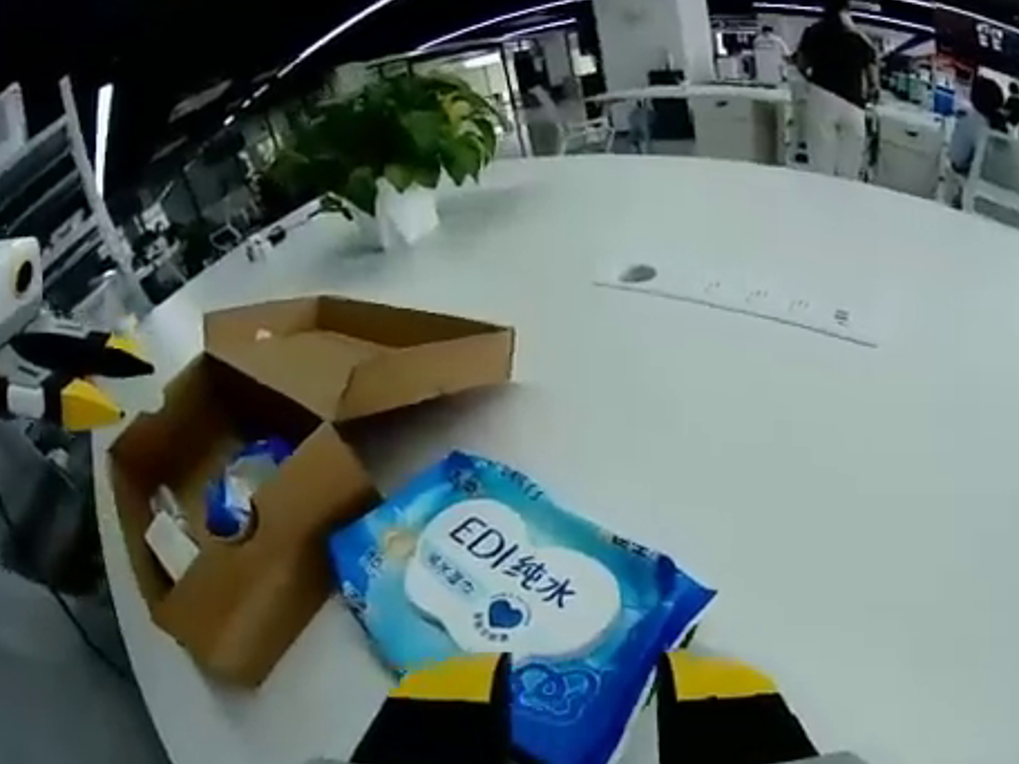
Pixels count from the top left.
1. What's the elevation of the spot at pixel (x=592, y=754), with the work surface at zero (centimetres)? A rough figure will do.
5 centimetres
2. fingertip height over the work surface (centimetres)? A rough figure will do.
9 centimetres
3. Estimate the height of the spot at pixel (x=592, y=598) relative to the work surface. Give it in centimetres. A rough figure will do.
4 centimetres
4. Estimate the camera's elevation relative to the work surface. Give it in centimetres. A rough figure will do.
22 centimetres
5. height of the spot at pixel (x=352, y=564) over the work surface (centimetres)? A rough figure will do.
4 centimetres
